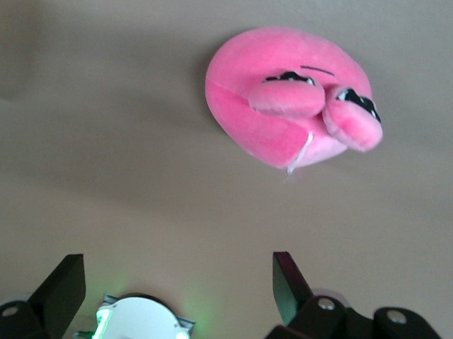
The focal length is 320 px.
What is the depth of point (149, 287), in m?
0.605
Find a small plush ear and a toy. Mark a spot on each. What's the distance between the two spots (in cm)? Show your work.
Small plush ear: at (351, 119), depth ≈ 25.5 cm
Toy: at (286, 94), depth ≈ 24.9 cm
Gap across the image ≈ 5.7 cm
Depth gap = 25.5 − 24.9 = 0.6 cm
Total distance = √(gap across the image² + depth gap²) = √(5.7² + 0.6²) = 5.7 cm
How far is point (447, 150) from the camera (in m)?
0.427
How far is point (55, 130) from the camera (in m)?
0.510
